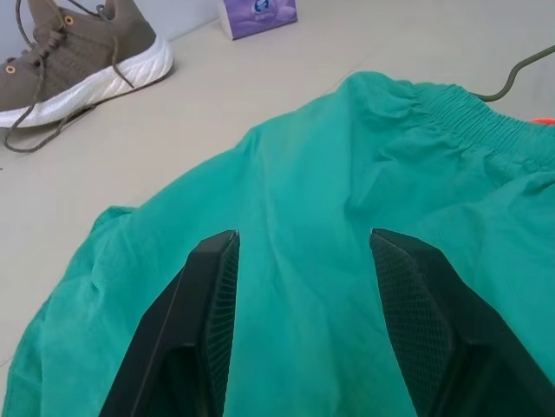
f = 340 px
**Question:** Work out how far the point at (379, 268) is from the camera's viewpoint.
**Answer:** Roughly 9.7 centimetres from the viewpoint.

**Question:** what is distance of the point at (3, 94) to the camera
**Answer:** Roughly 38.2 centimetres from the viewpoint.

**Question:** Is the point at (326, 320) farther from the camera than the point at (8, 60)? Reply YES or NO.
**Answer:** NO

**Question:** From where this photo was taken, how far away is the point at (404, 208)?
**Answer:** 20.0 centimetres.

**Question:** Let me know the depth of the point at (73, 292).
**Answer:** I'd estimate 17.9 centimetres.

